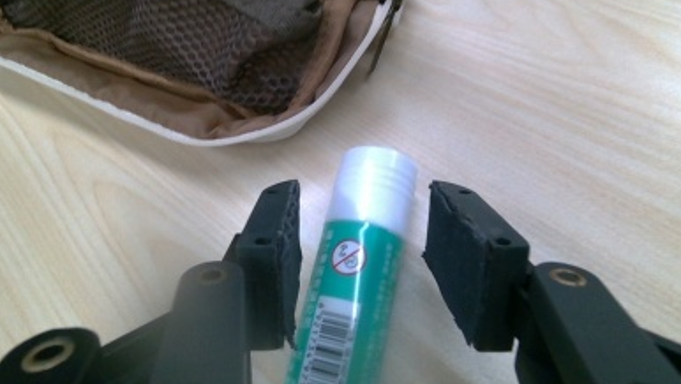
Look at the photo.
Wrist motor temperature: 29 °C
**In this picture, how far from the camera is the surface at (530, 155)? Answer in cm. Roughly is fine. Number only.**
14

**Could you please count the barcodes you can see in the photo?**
There is one barcode.

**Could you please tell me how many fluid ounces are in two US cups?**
16 US fluid ounces

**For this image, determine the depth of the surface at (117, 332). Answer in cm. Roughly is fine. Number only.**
13

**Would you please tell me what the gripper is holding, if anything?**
Nothing; its jaws are open.

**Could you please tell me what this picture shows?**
A green glue stick with a white cap lies on a pale wooden surface between the black jaws of a gripper, with an open brown-lined pouch behind it.

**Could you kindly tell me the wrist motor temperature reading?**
The wrist motor temperature is 29 °C.

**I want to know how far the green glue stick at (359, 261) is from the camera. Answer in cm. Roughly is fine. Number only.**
11

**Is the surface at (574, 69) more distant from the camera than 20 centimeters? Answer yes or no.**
No.

